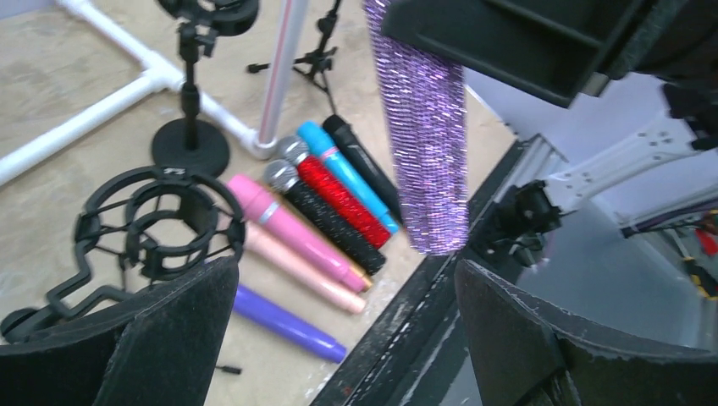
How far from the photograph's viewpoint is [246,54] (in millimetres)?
666

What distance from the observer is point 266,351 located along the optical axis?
0.486 metres

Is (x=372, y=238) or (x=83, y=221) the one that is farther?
(x=372, y=238)

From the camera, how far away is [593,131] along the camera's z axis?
798mm

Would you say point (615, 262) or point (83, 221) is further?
point (615, 262)

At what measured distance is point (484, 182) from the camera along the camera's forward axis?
76.4 cm

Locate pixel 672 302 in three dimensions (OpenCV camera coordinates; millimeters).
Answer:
(707, 224, 827)

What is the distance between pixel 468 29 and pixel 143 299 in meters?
0.143

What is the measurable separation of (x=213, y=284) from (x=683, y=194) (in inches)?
37.73

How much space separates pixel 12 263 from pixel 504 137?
87.7 centimetres

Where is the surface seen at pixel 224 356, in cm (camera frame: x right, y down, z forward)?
(-17.8, 19.5, 46.6)

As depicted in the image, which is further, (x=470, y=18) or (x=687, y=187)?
(x=687, y=187)

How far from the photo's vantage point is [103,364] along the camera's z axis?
7.1cm

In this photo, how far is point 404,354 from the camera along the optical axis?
1.809 ft

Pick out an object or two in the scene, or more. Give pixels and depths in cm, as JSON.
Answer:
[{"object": "held microphone", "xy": [421, 135], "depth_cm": 17.3}]

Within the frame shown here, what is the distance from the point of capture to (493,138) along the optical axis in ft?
2.719

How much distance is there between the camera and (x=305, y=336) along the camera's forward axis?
48.0cm

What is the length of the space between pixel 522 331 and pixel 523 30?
11.6 cm
